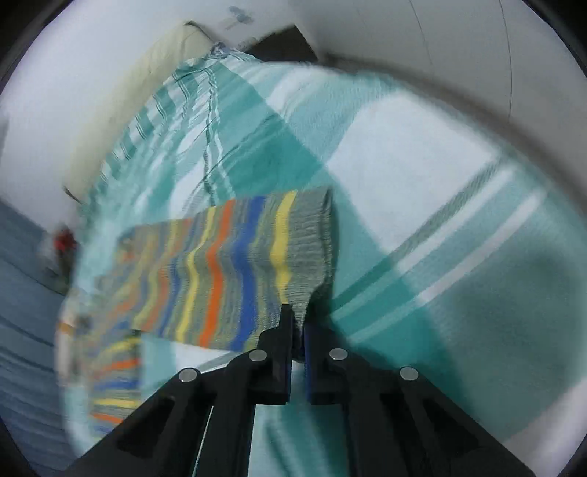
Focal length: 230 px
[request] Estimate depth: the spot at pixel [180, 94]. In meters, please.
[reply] 0.896 meters.
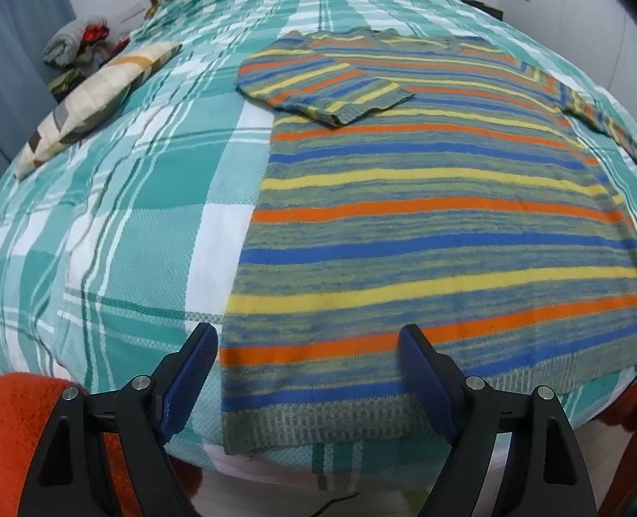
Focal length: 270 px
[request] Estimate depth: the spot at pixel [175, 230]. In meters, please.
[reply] 0.164 meters.
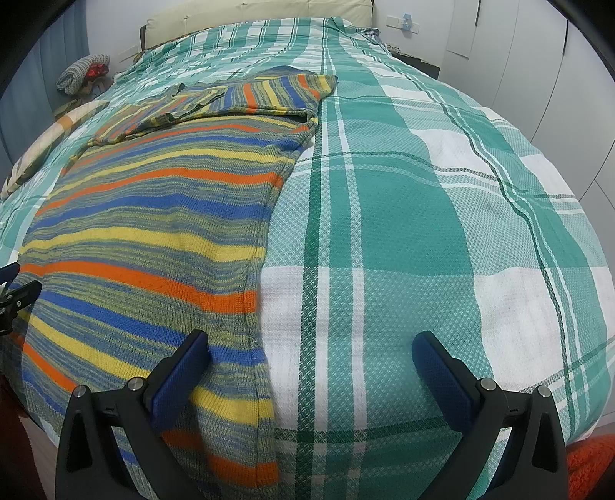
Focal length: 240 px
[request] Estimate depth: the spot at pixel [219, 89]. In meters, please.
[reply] 0.258 meters.
